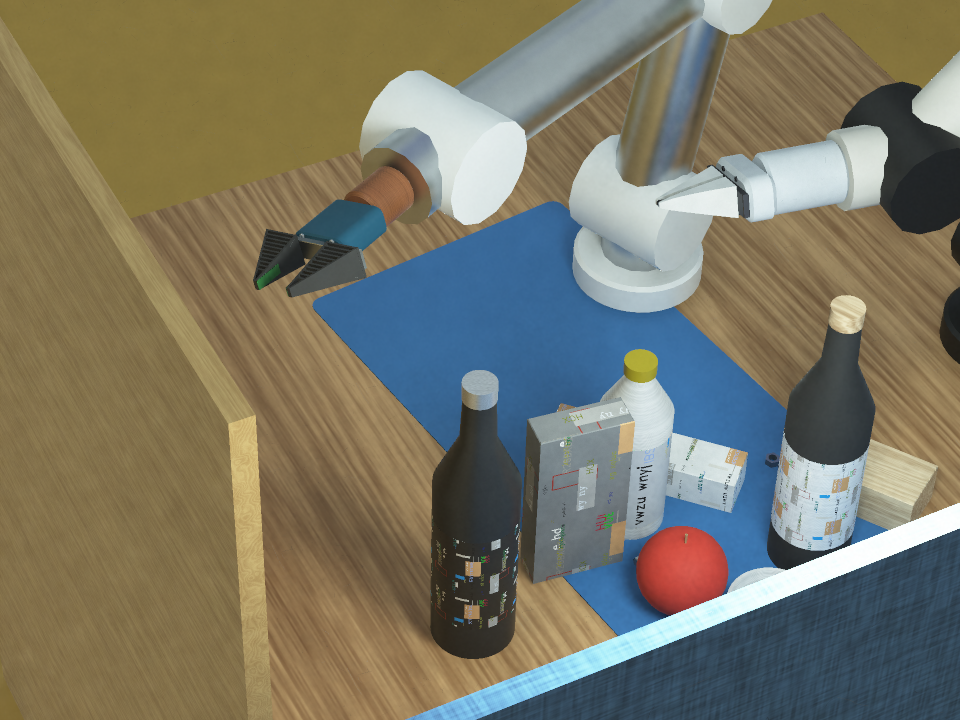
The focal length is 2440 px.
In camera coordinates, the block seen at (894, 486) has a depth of 2.26m.
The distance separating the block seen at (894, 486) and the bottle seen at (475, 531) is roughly 0.45m.
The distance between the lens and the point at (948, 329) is 2.45m.
